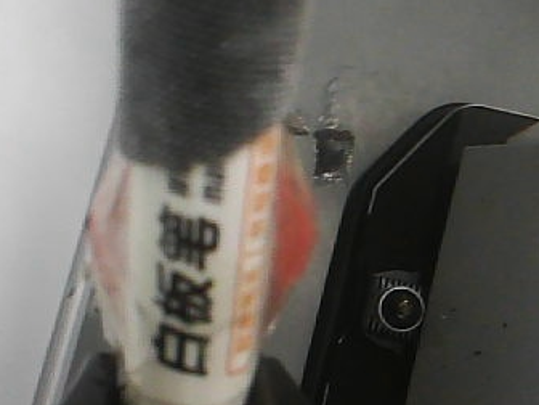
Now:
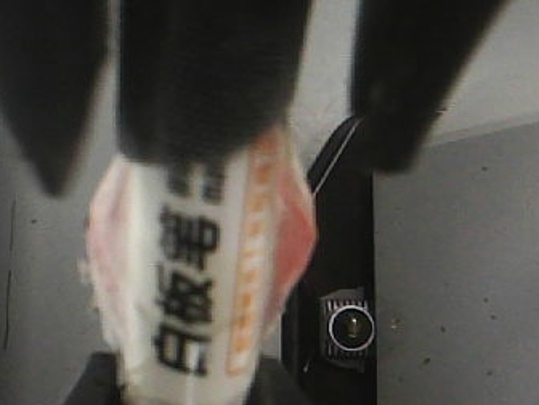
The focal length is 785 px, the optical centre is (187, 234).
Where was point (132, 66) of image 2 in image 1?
on the gripper
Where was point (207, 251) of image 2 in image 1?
moved
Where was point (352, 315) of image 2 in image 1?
[404, 296]
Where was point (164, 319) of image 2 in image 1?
moved
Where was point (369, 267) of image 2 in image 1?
[430, 254]
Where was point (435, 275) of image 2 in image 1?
[506, 271]
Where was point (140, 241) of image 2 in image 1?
moved
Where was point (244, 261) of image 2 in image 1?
moved
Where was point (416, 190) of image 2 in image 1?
[502, 184]
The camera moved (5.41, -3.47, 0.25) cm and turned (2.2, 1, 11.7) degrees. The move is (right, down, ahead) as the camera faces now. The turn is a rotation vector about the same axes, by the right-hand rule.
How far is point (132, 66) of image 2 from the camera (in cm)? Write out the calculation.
Match in image 1: it moves with the camera, so can't triangulate
Estimated depth ≈ 7.8 cm
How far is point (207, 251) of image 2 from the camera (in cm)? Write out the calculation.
Match in image 1: it moved, so can't triangulate
Estimated depth ≈ 8.6 cm
